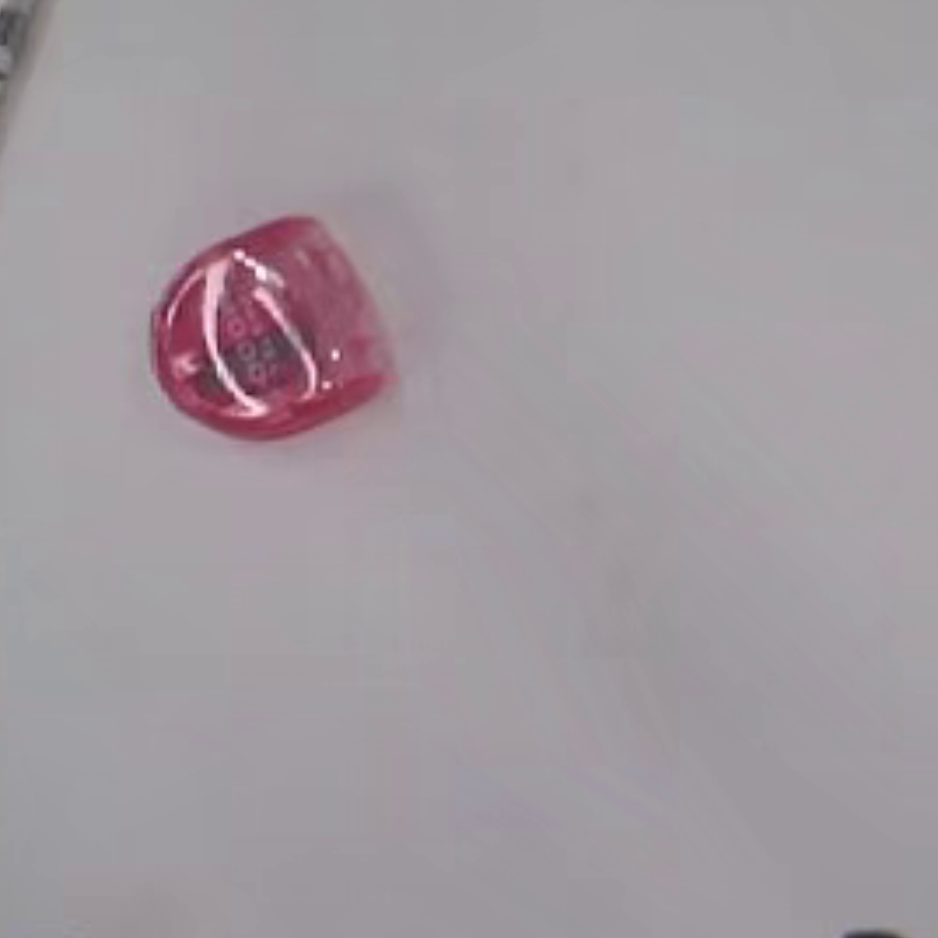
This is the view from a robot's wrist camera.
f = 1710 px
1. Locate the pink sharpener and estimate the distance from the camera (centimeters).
x=271, y=330, 31.8 centimeters
